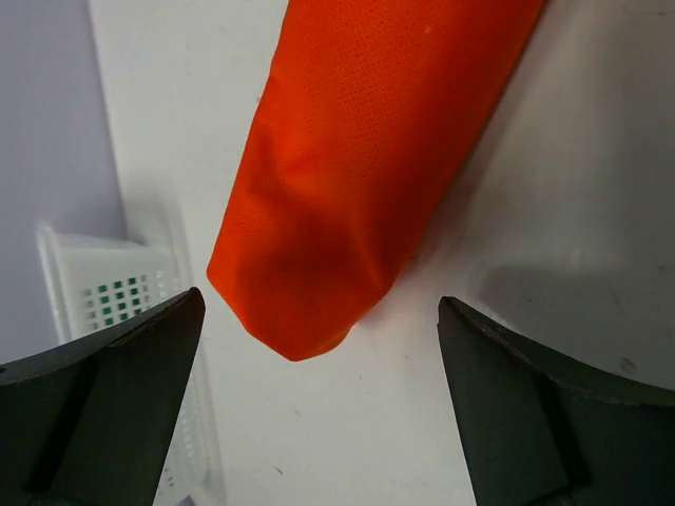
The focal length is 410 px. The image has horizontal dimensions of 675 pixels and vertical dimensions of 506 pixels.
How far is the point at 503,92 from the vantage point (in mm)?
132

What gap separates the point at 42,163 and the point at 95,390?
0.566m

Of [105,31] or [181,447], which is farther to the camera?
[105,31]

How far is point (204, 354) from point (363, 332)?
26.6 centimetres

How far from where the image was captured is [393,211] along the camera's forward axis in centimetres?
14.2

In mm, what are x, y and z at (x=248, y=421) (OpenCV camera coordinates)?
(-77, 145, 360)

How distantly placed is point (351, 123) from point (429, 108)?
0.024 metres

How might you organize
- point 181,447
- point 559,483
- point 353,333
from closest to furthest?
point 559,483 → point 353,333 → point 181,447

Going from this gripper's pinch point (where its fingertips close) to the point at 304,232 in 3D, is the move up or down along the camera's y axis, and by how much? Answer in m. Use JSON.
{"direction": "up", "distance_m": 0.026}

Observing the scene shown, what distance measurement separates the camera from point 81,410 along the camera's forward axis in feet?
0.263

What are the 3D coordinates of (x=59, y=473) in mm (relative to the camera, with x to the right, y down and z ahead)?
(-51, 40, 75)

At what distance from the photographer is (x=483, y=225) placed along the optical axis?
147mm

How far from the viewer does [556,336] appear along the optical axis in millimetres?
134

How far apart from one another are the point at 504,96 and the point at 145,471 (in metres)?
0.153

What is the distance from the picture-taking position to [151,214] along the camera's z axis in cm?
47.7

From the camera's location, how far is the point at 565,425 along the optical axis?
0.220 ft

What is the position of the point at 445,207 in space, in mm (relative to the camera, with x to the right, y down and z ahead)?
(42, -19, 158)

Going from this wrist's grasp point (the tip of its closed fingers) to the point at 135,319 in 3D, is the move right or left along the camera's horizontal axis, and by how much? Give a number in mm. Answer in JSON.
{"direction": "left", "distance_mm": 49}

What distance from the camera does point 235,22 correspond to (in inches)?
9.96

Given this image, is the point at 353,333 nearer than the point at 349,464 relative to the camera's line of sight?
Yes

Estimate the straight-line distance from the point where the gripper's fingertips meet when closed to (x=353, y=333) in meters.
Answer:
0.075

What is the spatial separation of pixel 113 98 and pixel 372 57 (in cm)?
51.4

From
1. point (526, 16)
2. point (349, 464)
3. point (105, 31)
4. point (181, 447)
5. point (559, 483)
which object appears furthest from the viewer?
point (105, 31)

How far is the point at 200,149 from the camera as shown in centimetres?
33.0

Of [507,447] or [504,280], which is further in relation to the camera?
[504,280]

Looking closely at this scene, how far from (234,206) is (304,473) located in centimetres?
22.1

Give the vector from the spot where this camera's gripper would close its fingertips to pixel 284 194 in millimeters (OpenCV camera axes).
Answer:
(-13, -40, 4)
